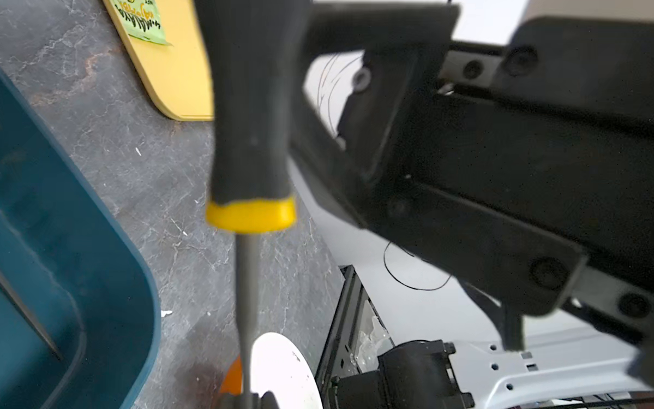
The surface at (55,79) or the surface at (475,236): which one is farther away from the camera?
Answer:
The surface at (55,79), by depth.
Can you tell me which is farther away, the surface at (66,143) or the surface at (595,379)?
Answer:
The surface at (595,379) is further away.
is the surface at (598,267) more distant from the lens than the surface at (67,201)
Return a boolean.
Answer:
False
Based on this photo, what's the distance between the surface at (66,143) and the surface at (67,201)?
Answer:
My estimate is 0.099 meters.
What's the camera's distance to the surface at (597,368)?
Answer:
Approximately 0.382 meters.
need distance the surface at (475,236) to the surface at (597,368)
Answer:
approx 0.349 meters
